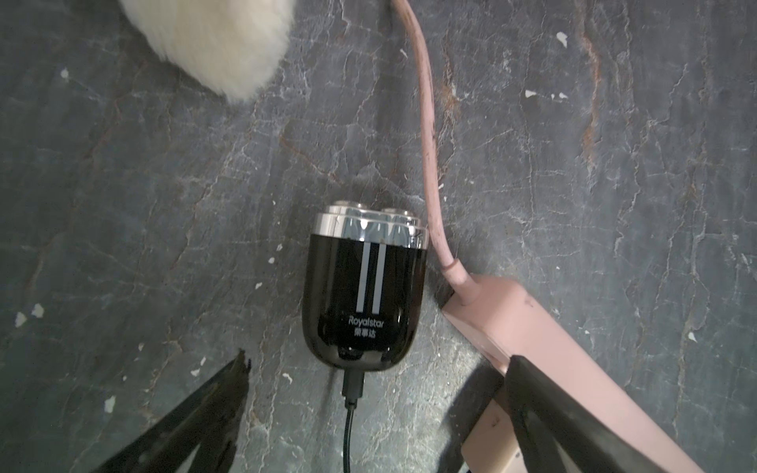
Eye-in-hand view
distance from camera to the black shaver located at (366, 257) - 0.105 m.
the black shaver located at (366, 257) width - 0.050 m.
